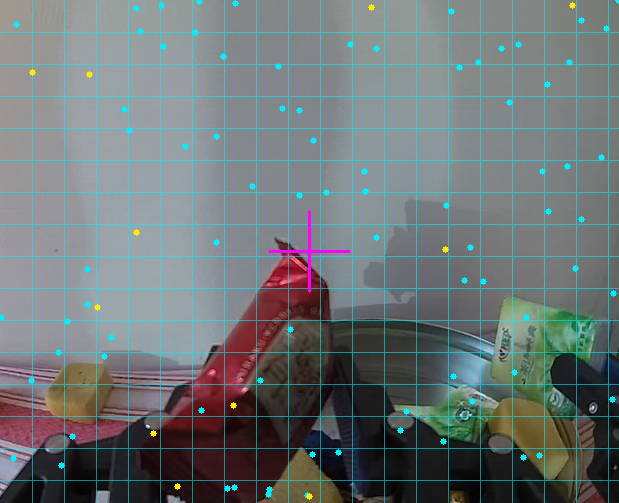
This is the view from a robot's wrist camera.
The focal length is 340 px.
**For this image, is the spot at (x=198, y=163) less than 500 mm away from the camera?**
Yes

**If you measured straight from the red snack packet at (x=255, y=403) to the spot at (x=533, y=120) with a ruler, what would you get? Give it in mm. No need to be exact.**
427 mm

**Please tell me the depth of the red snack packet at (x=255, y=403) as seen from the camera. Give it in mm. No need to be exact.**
70 mm

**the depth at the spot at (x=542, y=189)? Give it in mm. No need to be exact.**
357 mm

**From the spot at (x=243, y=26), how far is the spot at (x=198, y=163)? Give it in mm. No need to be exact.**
126 mm

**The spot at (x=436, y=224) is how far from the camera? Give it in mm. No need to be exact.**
330 mm

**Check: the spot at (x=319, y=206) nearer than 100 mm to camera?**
No

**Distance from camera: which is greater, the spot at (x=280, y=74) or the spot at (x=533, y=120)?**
The spot at (x=533, y=120)

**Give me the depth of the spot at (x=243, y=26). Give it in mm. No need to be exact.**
238 mm

